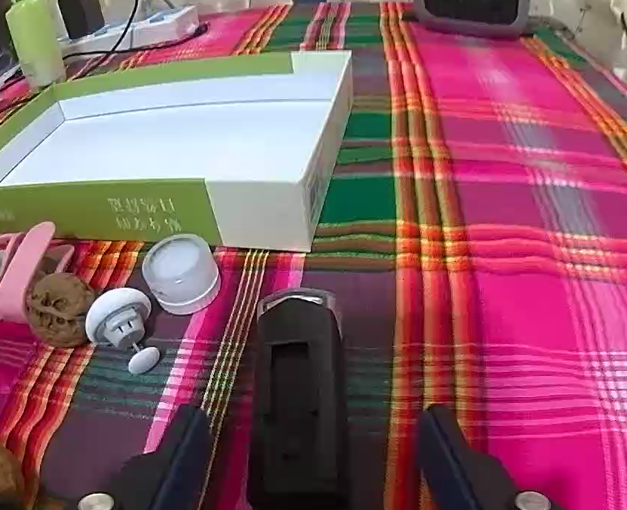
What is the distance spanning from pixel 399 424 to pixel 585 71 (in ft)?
1.229

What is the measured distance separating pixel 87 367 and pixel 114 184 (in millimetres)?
76

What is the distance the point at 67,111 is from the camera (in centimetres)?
32.1

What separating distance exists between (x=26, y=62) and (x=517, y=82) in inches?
18.77

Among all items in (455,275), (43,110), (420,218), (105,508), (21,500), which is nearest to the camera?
(105,508)

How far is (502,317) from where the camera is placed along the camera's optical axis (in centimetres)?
15.1

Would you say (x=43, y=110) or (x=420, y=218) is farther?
(x=43, y=110)

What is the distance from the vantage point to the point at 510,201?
0.199m

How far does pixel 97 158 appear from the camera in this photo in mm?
268

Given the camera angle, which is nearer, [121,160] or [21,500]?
[21,500]

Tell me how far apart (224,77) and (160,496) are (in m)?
0.271

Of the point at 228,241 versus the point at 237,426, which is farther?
the point at 228,241

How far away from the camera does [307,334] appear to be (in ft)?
0.427

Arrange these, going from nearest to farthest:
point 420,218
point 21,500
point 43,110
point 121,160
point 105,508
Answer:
1. point 105,508
2. point 21,500
3. point 420,218
4. point 121,160
5. point 43,110

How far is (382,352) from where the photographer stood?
0.482ft

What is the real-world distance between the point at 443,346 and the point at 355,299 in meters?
0.037

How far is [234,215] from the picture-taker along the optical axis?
0.178m

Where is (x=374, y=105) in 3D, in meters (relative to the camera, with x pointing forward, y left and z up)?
(0.281, -0.039, 0.096)

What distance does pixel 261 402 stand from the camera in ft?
0.379

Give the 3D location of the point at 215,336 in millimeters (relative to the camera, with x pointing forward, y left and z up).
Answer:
(159, 35, -29)

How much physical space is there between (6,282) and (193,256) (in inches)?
3.42

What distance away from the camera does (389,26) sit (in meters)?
0.433

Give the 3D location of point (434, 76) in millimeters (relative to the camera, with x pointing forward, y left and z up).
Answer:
(314, -90, 134)
